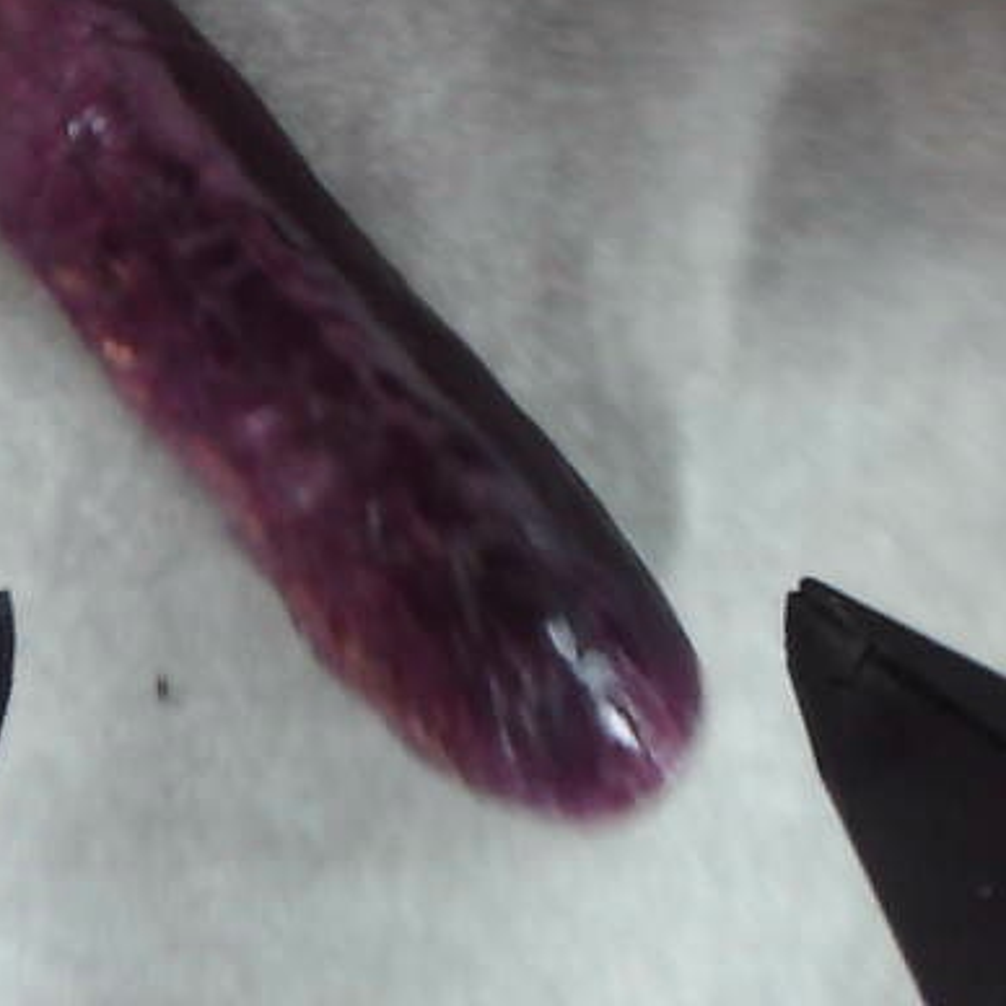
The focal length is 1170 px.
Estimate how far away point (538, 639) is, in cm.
14.5
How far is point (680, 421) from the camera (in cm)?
17.9
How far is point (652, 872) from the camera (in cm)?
20.2
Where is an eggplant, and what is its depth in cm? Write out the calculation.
Location: (447, 563)
Opposite edges: (105, 364), (319, 185)
Size in pixels = √((319 - 105)² + (364 - 185)²) = 279 px
Real size ≈ 3.5 cm
Distance from the camera = focal length × real size / size in pixels = 1170 × 3.5 / 279 = 14.7 cm
